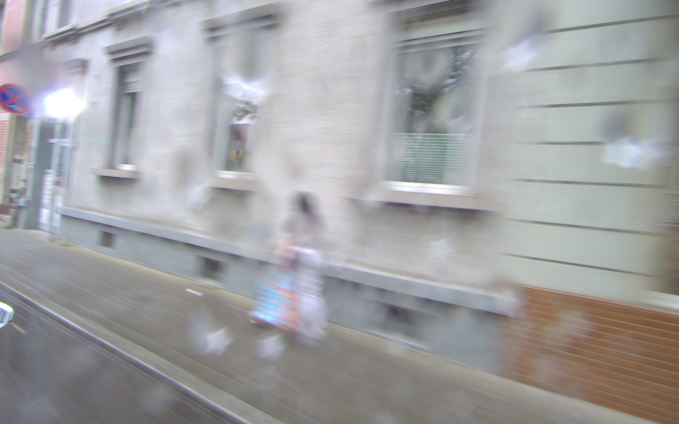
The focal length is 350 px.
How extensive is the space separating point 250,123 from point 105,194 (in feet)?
11.1

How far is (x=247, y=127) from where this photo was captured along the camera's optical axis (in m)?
8.20

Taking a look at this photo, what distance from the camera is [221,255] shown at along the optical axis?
17.6 feet

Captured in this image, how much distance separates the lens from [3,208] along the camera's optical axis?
33.2 ft

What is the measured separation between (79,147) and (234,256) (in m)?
5.54

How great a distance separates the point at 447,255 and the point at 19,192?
11.0 metres

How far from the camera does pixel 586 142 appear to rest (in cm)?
314

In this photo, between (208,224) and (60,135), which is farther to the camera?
(60,135)

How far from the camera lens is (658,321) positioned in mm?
2781

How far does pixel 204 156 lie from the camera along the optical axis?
5683mm

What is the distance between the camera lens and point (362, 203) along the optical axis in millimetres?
4219

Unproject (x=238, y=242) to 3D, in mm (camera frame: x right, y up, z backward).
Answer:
(-1522, -301, -5197)

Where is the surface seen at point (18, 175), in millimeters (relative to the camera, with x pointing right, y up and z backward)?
(-9585, 1334, -10384)

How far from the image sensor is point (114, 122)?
24.0 feet

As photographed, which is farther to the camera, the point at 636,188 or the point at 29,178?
the point at 29,178

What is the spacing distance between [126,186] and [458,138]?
20.4 feet

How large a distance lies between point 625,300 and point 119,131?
345 inches

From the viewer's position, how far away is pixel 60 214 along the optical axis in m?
7.90

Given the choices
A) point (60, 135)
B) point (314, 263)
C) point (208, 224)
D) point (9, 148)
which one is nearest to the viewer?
point (314, 263)

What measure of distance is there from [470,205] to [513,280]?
795mm

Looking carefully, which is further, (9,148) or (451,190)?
(9,148)

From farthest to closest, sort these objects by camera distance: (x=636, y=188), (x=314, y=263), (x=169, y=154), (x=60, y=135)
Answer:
(x=60, y=135), (x=169, y=154), (x=314, y=263), (x=636, y=188)

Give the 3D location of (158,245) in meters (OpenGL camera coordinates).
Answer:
(-3.20, -0.41, -6.11)
